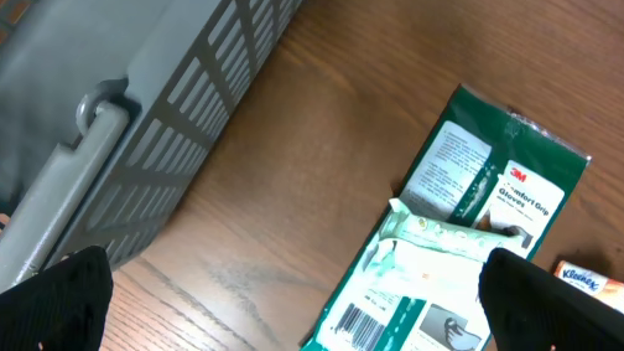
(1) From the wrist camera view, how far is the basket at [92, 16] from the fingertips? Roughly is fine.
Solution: About 40 centimetres
